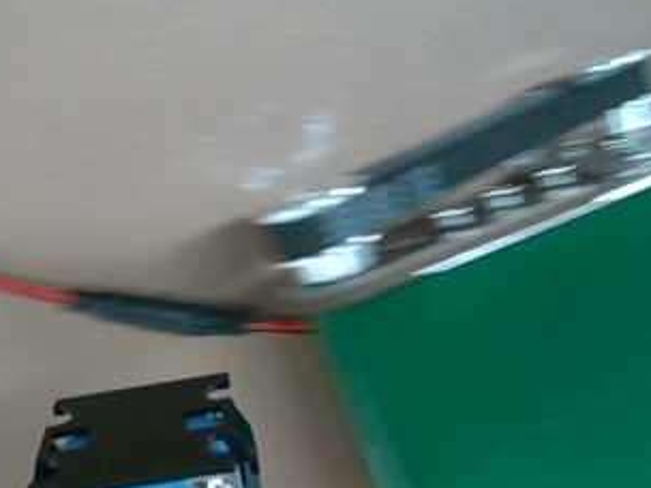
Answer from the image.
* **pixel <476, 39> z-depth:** 27.6 cm
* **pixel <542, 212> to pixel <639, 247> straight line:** 2.7 cm
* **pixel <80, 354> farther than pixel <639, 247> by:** 4.0 cm
